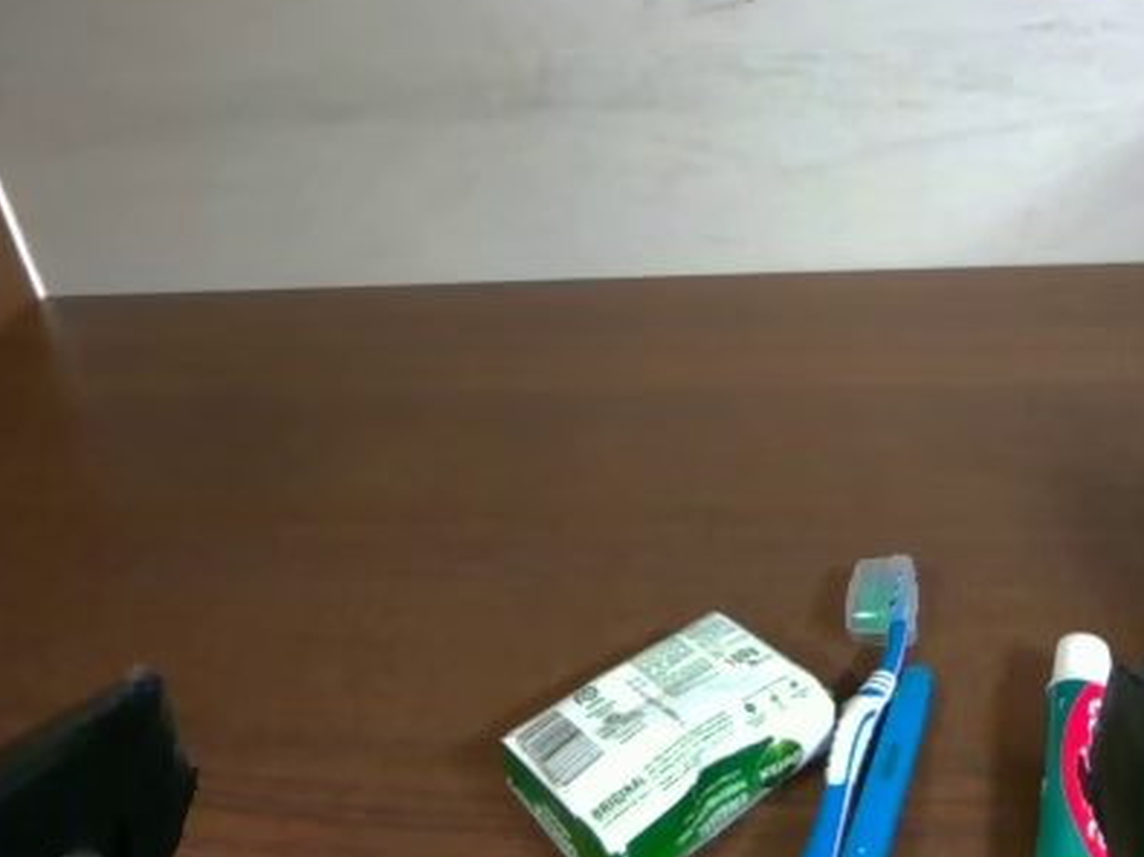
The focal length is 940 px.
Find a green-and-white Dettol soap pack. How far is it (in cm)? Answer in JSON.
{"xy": [653, 757], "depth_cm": 25.5}
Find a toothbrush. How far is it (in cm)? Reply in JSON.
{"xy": [884, 589], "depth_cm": 33.1}
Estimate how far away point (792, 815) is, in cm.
27.4
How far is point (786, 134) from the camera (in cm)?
58.2
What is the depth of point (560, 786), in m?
0.250
